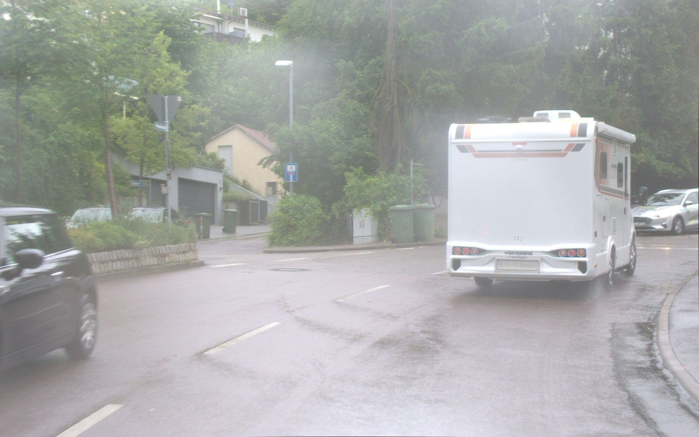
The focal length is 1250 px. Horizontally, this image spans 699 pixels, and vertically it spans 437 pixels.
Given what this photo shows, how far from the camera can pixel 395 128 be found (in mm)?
38163

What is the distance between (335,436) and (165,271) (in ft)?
49.8

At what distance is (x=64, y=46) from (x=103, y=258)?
11.6ft

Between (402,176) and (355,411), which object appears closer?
(355,411)

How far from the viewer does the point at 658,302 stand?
719 inches

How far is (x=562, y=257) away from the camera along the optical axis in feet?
57.2

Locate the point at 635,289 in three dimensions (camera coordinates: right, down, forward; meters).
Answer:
(4.73, 1.23, 20.49)

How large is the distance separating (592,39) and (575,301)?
26.2m

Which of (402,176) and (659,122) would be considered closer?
(402,176)

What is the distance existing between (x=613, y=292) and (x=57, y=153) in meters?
28.2

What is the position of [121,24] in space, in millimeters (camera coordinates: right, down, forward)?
(-4371, -3641, 24175)

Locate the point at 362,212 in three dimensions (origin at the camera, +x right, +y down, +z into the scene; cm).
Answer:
(44, -3, 3684)

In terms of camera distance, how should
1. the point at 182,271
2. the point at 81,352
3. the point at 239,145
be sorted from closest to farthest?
the point at 81,352
the point at 182,271
the point at 239,145

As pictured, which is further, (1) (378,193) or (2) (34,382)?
(1) (378,193)

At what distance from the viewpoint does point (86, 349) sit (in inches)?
438

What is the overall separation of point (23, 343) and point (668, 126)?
1610 inches

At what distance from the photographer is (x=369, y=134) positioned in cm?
4115

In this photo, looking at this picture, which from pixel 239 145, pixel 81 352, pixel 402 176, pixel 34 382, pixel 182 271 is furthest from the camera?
pixel 239 145

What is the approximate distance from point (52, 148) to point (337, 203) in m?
9.89

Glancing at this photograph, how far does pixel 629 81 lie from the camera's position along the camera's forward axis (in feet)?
157

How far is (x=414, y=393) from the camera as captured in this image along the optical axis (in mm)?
9986

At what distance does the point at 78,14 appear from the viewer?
75.1 feet

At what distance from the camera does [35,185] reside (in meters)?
42.0
